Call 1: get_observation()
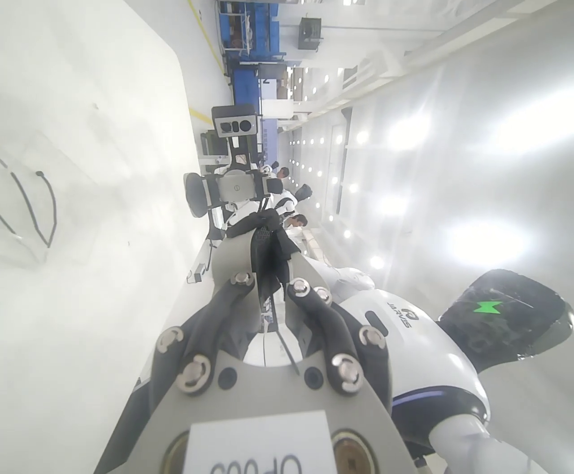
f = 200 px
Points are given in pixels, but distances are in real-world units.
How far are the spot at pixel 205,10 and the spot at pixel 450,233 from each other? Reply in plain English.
Around 18.5ft.

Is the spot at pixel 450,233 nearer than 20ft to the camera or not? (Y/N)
Y

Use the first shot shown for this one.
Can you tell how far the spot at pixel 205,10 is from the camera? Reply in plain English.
I'd say 10.6ft.

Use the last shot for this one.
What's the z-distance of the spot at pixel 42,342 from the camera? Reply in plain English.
Approximately 0.7ft.

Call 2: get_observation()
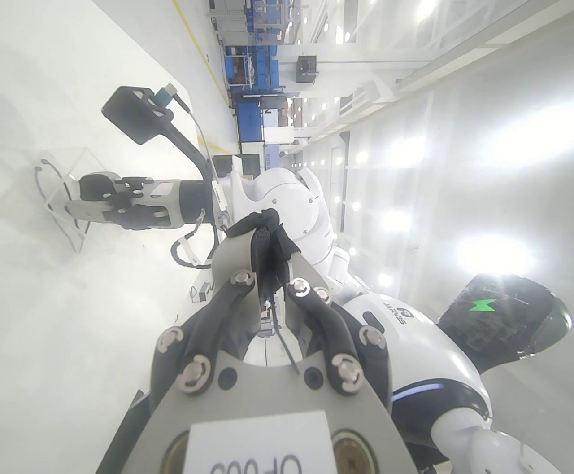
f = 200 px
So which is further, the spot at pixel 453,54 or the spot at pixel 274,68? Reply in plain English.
The spot at pixel 274,68 is further away.

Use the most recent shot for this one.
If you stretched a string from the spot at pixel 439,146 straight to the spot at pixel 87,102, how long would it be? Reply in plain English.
Just about 16.9ft.

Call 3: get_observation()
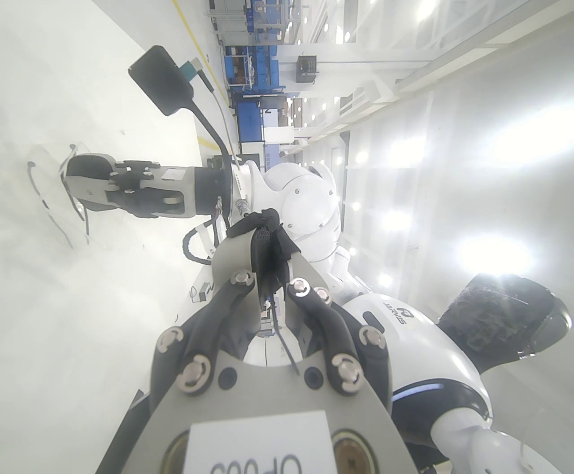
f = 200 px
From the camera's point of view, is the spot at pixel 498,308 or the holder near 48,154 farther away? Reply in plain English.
It would be the spot at pixel 498,308.

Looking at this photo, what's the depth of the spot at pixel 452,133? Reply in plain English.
About 12.0ft.

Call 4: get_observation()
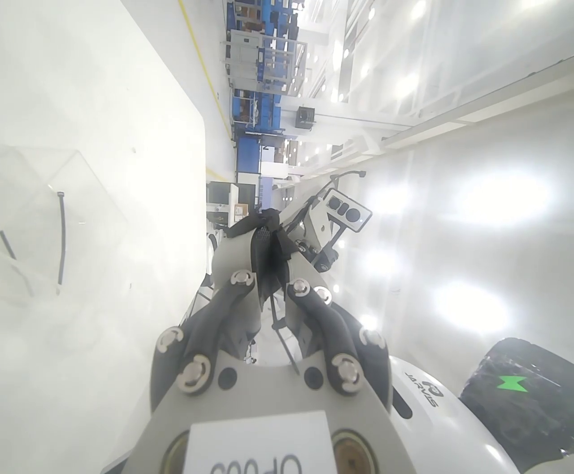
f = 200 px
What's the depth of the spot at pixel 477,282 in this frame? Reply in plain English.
Its depth is about 10.7ft.

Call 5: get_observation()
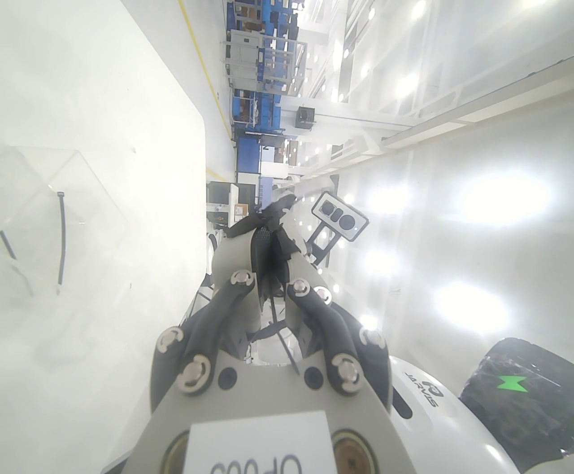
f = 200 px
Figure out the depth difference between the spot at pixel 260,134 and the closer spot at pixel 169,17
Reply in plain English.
It's 12.1ft deeper.

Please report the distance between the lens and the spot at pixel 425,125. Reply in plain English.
Its depth is about 13.5ft.

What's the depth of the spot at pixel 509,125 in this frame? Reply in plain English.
Close to 10.6ft.

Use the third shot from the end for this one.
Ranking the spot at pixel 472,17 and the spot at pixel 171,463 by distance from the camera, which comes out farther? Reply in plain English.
The more distant is the spot at pixel 472,17.

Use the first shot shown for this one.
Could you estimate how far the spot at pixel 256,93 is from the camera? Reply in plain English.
It's about 16.3ft away.

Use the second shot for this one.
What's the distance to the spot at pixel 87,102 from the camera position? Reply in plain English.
Roughly 1.0ft from the viewpoint.

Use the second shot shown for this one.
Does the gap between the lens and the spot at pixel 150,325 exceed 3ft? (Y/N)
N

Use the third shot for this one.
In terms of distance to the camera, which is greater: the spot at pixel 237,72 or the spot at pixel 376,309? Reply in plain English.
The farther one is the spot at pixel 237,72.

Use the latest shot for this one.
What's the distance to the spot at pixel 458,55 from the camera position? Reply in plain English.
11.3ft.

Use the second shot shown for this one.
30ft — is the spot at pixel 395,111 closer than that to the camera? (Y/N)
Y

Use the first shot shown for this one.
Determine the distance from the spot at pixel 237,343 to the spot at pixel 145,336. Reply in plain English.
Approximately 1.3ft.

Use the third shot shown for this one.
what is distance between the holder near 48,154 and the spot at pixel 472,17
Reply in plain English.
About 18.9ft.

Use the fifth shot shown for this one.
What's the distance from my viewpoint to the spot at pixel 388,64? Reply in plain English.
Its depth is about 14.1ft.

